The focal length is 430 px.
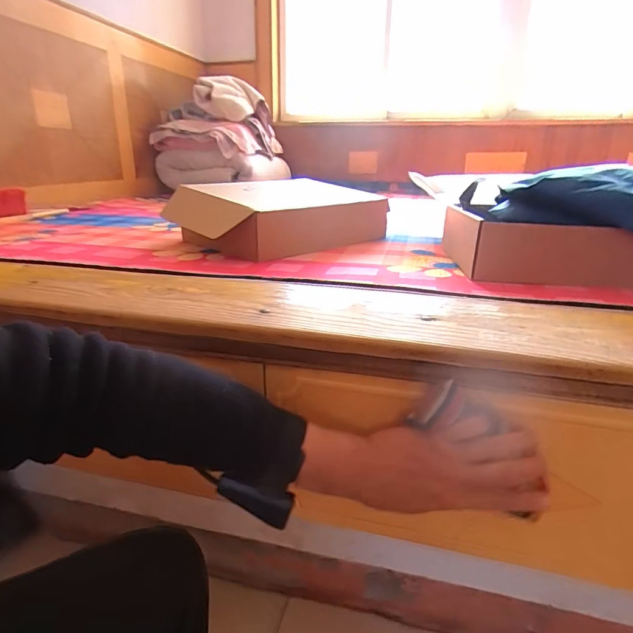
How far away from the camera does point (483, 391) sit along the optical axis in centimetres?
39.6

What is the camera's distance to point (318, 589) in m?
0.900

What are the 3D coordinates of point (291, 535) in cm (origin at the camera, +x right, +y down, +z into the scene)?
(-5.2, 44.6, 87.2)

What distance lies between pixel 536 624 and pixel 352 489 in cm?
70.3

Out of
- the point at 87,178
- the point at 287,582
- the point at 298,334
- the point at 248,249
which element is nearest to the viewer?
the point at 298,334

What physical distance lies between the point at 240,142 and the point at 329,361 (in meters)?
1.633

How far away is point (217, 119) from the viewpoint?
6.236ft

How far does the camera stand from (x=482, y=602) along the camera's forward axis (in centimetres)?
81.3

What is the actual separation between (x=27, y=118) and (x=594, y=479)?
1.573 m

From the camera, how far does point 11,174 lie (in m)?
1.233

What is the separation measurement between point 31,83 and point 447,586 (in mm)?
1645

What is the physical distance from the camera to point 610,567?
0.426 metres

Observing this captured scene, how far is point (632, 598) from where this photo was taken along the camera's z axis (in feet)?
2.424

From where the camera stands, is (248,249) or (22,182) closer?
(248,249)

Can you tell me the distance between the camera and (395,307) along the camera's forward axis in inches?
19.62

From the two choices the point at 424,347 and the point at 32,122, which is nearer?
the point at 424,347

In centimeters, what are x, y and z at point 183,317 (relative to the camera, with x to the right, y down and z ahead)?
(-13.8, 0.1, 44.7)

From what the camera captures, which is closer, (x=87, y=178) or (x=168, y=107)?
(x=87, y=178)

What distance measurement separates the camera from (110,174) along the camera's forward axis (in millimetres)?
1647

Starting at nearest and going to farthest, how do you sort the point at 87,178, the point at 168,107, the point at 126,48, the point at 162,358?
1. the point at 162,358
2. the point at 87,178
3. the point at 126,48
4. the point at 168,107

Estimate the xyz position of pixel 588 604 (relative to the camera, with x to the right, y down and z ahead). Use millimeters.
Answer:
(477, 504, 758)

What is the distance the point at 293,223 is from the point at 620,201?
0.482 meters

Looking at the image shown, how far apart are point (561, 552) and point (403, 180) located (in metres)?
1.964
